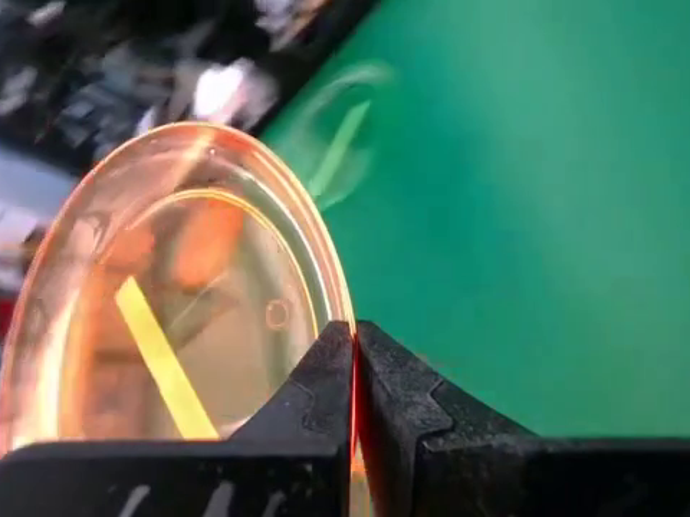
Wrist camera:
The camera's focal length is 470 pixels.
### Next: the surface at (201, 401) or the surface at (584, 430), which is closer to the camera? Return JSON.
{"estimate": "surface at (201, 401)"}

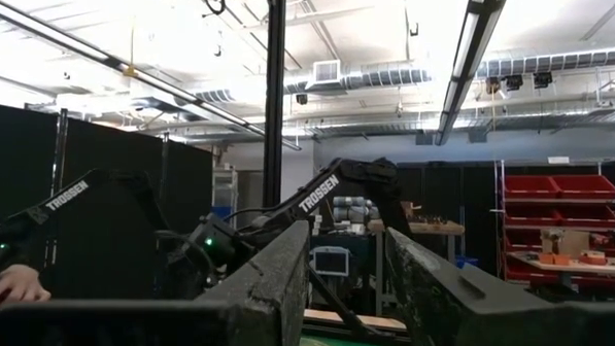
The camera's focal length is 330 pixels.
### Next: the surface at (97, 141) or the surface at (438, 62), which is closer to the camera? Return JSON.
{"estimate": "surface at (97, 141)"}

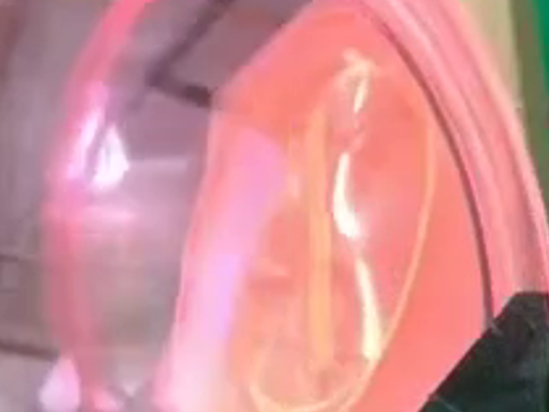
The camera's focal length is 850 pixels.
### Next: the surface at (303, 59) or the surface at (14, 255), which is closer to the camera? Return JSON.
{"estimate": "surface at (303, 59)"}

